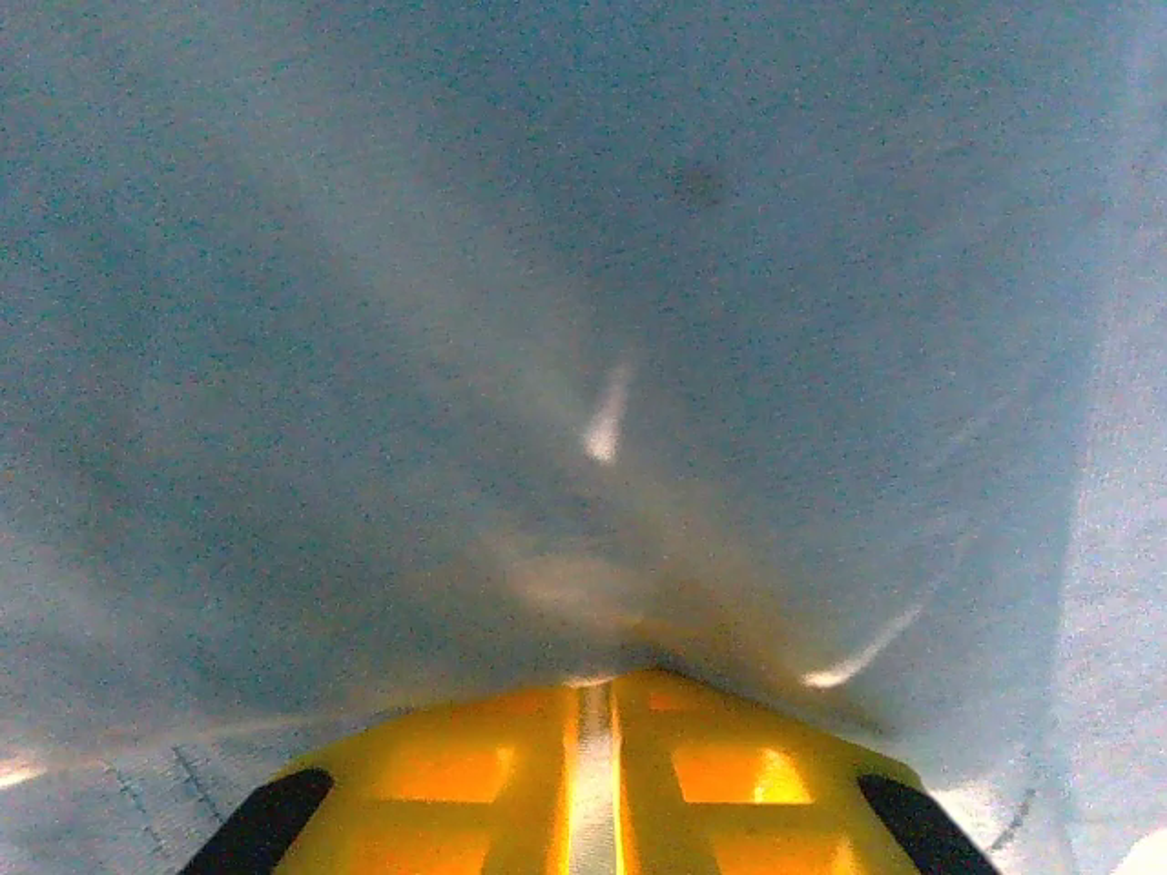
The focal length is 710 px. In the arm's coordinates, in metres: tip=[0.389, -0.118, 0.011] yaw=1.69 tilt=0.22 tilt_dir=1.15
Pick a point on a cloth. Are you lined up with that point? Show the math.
Cloth: at (584, 329)
Where the gripper would land: (593, 696)
Offset right in the picture ≈ -0.001 m
Offset up in the picture ≈ 0.052 m
Picture right, in the arm's axes = (cos(yaw), sin(yaw)) = (cos(1.69), sin(1.69)) = (-0.119, 0.993)
Picture up, in the arm's axes = (-sin(yaw), cos(yaw)) = (-0.993, -0.119)
Move = offset right × picture right + offset up × picture up = -0.001 × (-0.119, 0.993) + 0.052 × (-0.993, -0.119) = (-0.052, -0.007) m
Target = tip + move = (0.389, -0.118) + (-0.052, -0.007) = (0.337, -0.125) m
Length of the move = √((-0.052)² + (-0.007)²) = 0.052 m
Lined up (within 0.02 m)? 0.052 ≥ 0.02, so no
